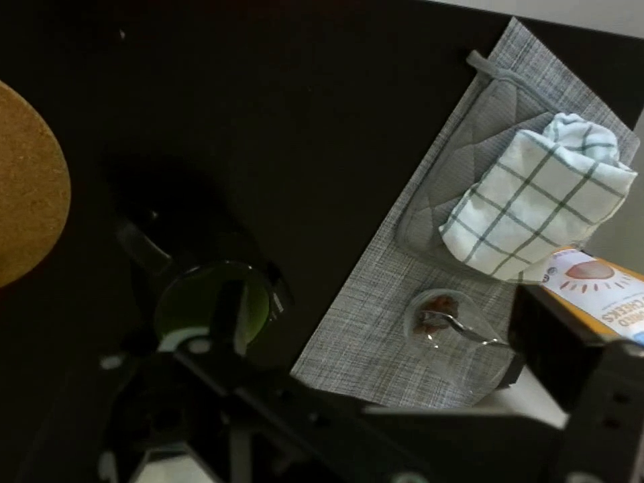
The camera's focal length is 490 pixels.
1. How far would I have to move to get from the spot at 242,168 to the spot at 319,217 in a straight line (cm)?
9.7
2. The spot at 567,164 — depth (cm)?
48.7
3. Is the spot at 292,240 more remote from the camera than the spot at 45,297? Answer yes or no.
Yes.
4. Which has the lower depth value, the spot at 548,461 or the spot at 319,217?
spot at 548,461
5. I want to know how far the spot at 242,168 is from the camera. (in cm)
41.8
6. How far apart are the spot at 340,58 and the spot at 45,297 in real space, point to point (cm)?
31.6
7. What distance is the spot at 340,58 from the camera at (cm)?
41.1
